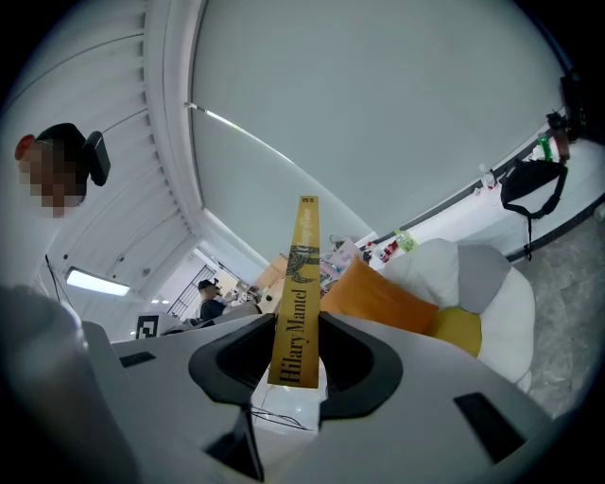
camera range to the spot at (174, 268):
2.41 meters.
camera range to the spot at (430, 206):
0.68 meters.
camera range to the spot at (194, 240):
2.83 meters.
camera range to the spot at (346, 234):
1.28 meters.
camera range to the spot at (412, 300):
0.54 meters.
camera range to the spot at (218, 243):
2.55 meters.
